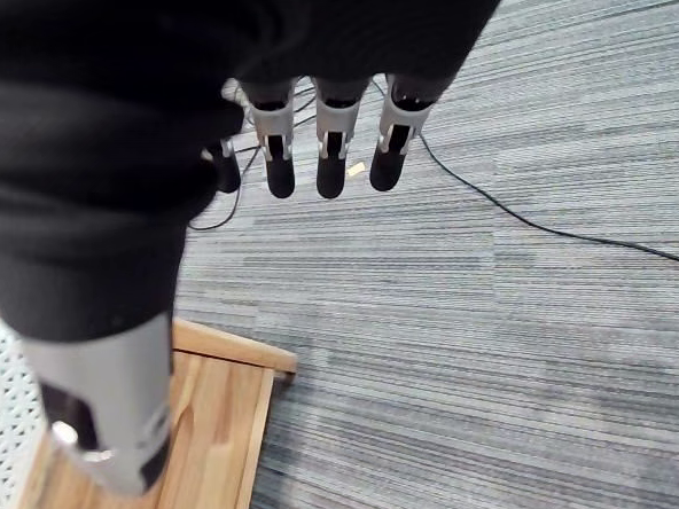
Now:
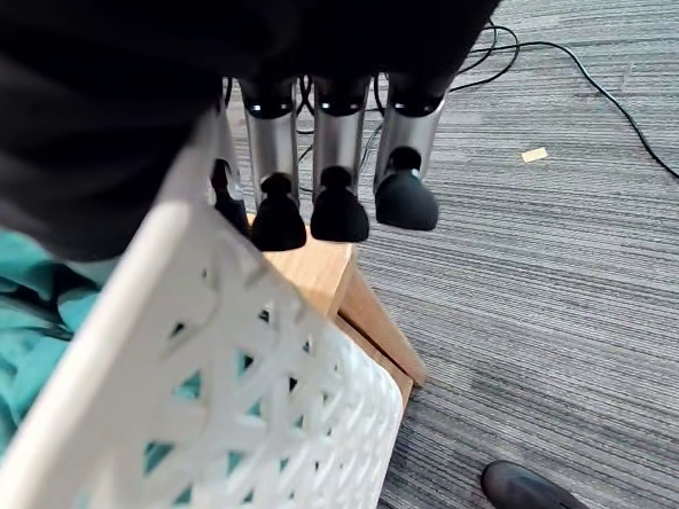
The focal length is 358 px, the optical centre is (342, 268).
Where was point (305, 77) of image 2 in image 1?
on the gripper
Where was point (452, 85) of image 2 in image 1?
on the gripper
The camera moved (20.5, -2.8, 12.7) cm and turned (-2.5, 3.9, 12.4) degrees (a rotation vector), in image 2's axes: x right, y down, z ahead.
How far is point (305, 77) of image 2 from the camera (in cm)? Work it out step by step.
Same point in image 1: it moves with the camera, so can't triangulate
Estimated depth ≈ 6.6 cm
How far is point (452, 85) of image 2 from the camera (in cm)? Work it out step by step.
Same point in image 1: it moves with the camera, so can't triangulate
Estimated depth ≈ 5.5 cm
